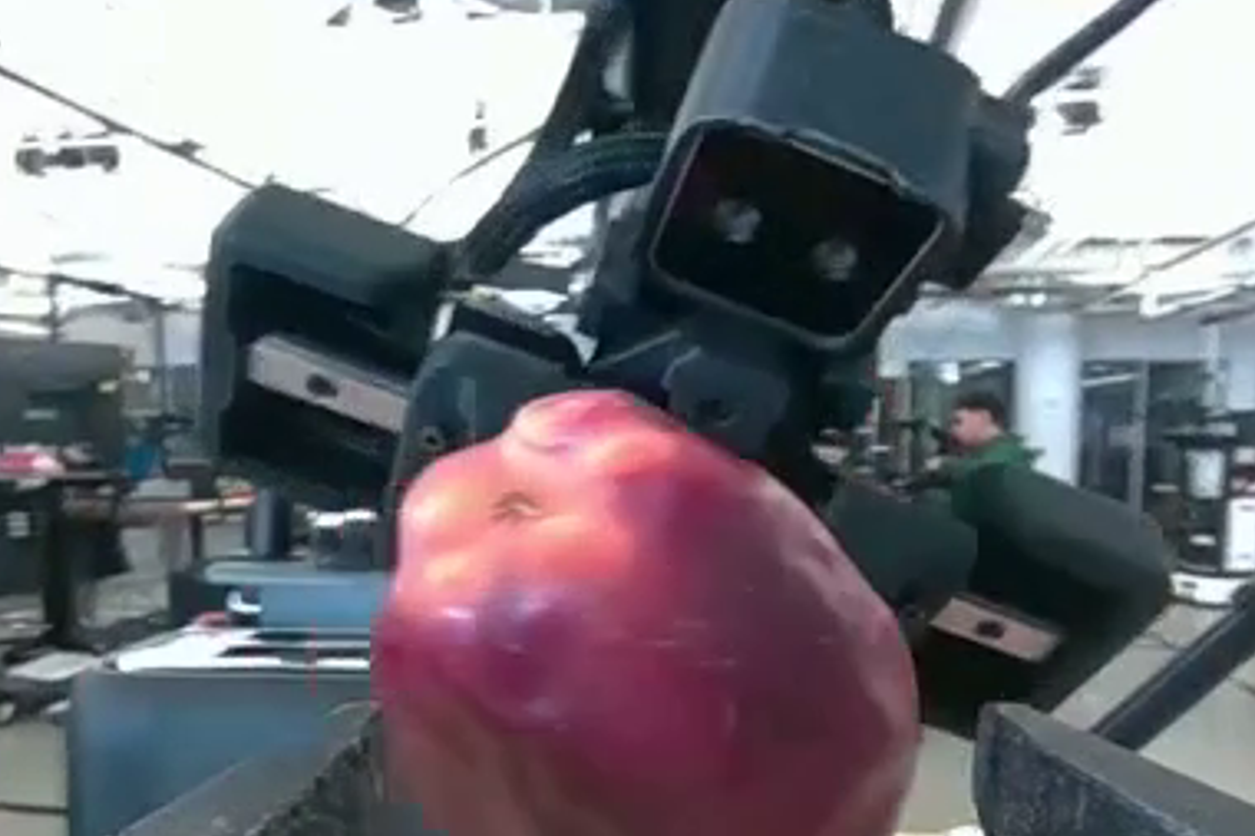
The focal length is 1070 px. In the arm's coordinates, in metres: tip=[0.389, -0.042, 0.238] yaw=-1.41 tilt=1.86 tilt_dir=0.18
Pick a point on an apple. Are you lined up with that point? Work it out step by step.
Apple: pixel (648, 685)
Where the gripper would land if lowered vertically: (690, 748)
Offset right in the image ≈ -0.005 m
Offset up in the image ≈ -0.001 m
Image right, in the arm's axes = (cos(yaw), sin(yaw)) = (cos(-1.41), sin(-1.41)) = (0.160, -0.987)
Image up, in the arm's axes = (-sin(yaw), cos(yaw)) = (0.987, 0.160)
Move = offset right × image right + offset up × image up = -0.005 × (0.160, -0.987) + (-0.001) × (0.987, 0.160) = (-0.002, 0.005) m
Target = tip + move = (0.389, -0.042) + (-0.002, 0.005) = (0.387, -0.037) m
Length of the move = √((-0.002)² + 0.005²) = 0.005 m
Lined up (within 0.02 m)? 0.005 < 0.02, so yes
